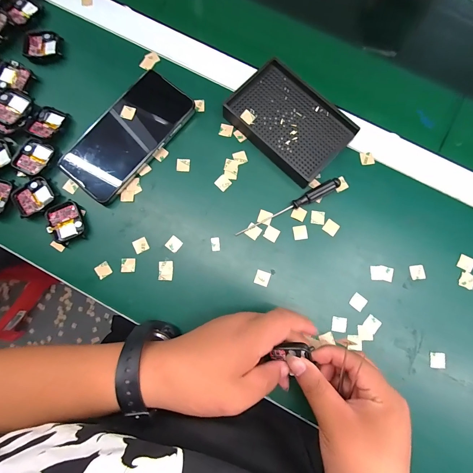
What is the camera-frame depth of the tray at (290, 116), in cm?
32.3
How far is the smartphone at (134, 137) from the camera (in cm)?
31.9
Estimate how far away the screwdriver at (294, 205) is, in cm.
30.8
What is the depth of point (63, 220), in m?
0.301
